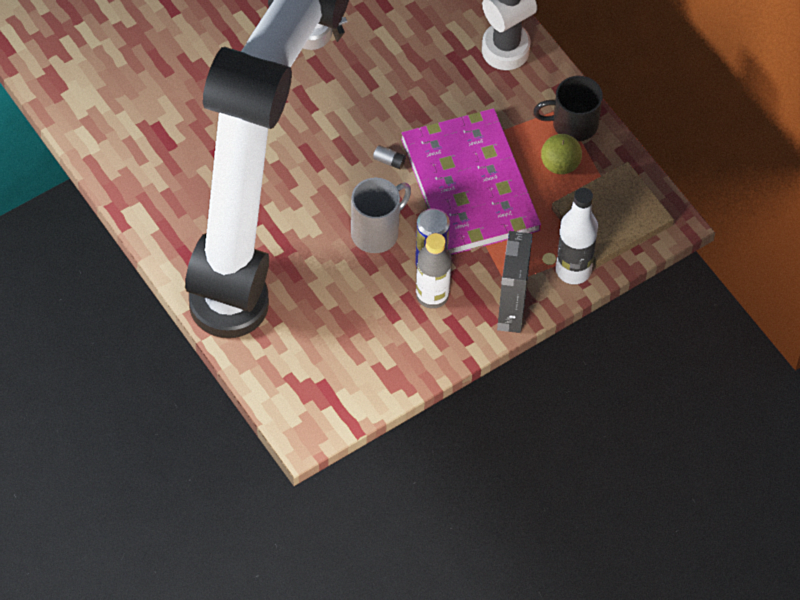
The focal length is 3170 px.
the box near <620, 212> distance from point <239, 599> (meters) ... 1.07
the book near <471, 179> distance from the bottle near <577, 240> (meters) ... 0.28
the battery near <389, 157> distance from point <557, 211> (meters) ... 0.30
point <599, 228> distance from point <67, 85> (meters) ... 0.95
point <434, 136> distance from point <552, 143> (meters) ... 0.21
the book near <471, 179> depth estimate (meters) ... 5.36
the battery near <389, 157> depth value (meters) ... 5.38
